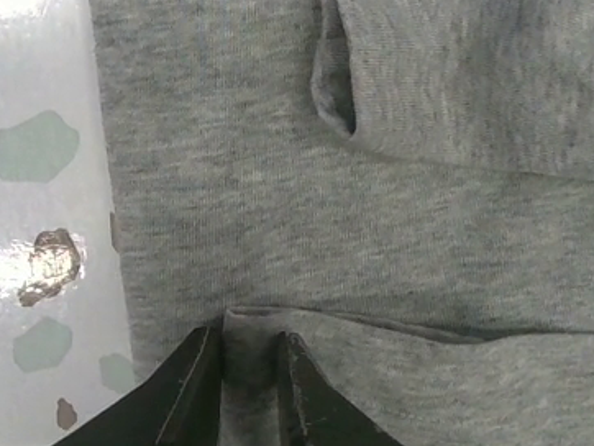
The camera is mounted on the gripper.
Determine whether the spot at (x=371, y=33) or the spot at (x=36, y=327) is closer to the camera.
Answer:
spot at (x=371, y=33)
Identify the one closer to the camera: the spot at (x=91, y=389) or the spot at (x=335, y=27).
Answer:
spot at (x=335, y=27)
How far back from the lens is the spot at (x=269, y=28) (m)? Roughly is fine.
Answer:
0.13
